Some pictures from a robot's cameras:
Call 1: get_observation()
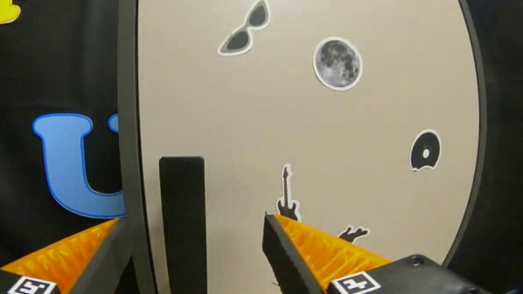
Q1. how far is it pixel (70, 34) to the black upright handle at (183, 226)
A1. I get 63.6 cm.

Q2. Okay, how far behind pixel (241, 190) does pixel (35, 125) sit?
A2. 32.6 cm behind.

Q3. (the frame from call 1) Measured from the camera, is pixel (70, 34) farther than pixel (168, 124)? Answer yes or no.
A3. Yes

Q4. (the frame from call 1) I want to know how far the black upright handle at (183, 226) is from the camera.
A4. I'd say 20.4 cm.

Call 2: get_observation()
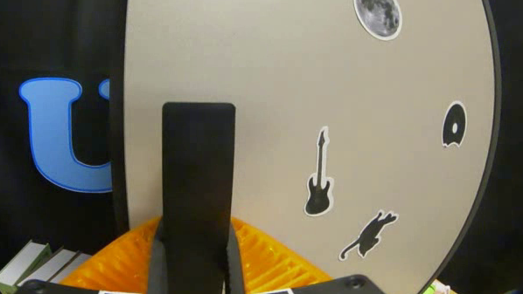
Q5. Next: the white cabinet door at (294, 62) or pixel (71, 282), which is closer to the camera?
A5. Pixel (71, 282), it seems.

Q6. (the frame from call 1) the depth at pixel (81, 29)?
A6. 53.6 cm, roughly.

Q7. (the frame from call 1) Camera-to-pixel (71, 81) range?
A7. That's 55.1 cm.

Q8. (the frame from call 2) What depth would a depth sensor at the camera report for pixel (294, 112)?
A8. 16.7 cm, roughly.

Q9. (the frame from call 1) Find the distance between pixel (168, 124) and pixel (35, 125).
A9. Somewhere around 58.9 cm.

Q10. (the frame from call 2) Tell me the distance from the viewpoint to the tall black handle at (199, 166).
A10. Estimated at 11.8 cm.

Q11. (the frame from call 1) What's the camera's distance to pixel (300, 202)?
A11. Around 23.0 cm.

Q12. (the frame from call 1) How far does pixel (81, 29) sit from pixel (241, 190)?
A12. My estimate is 63.1 cm.

